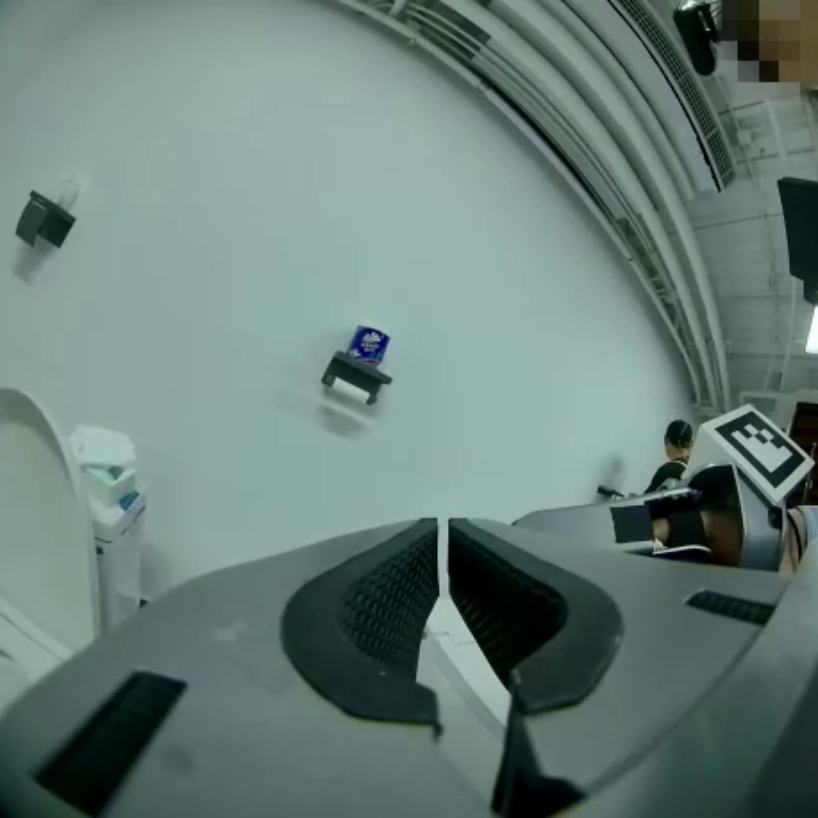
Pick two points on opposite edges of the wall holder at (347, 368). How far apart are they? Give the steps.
Real span ≈ 15.7 cm
Edge pixels: (330, 366), (378, 390)
Apparent span = √((378 − 330)² + (390 − 366)²) = 54 px
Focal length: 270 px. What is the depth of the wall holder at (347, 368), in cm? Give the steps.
Depth = focal length × real span / apparent span = 270 × 15.7 / 54 = 78.5 cm
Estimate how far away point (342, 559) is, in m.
0.072
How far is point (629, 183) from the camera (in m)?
1.007
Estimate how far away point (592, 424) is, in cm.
144.5
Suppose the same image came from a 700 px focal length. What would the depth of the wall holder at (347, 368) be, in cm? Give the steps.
Depth = focal length × real span / apparent span = 700 × 15.7 / 54 = 203.5 cm
